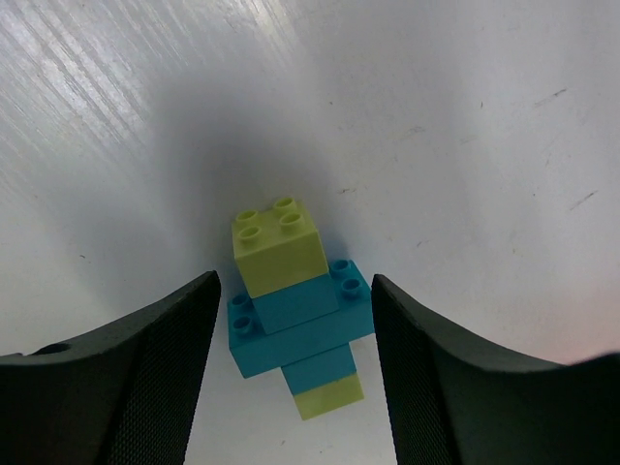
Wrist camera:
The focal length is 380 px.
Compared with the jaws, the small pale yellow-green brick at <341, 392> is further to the right in the image.
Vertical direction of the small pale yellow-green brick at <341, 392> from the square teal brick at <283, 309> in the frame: down
